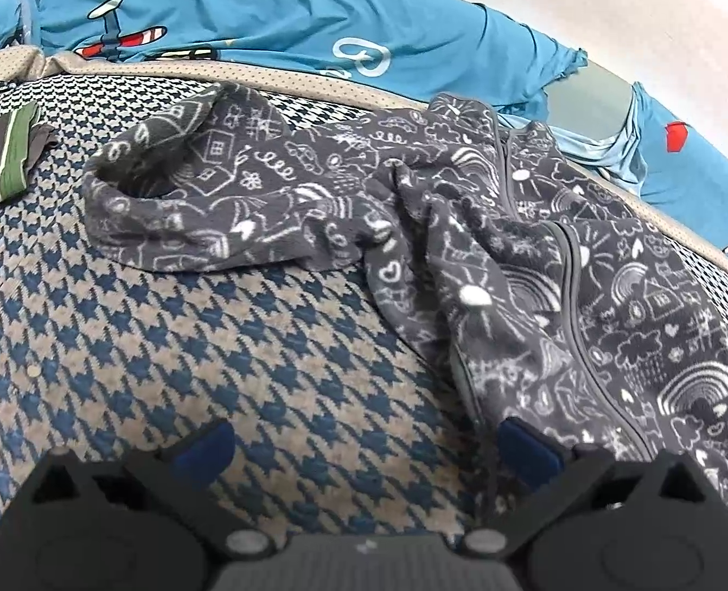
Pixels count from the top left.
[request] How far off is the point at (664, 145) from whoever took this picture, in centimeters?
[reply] about 46 centimeters
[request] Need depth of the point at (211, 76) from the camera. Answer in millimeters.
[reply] about 436 millimeters
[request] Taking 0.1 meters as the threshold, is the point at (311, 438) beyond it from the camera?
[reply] yes
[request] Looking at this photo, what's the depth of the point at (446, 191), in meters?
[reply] about 0.27 meters
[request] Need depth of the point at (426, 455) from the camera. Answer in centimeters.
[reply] about 19 centimeters
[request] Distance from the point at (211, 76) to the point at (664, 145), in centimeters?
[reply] about 65 centimeters
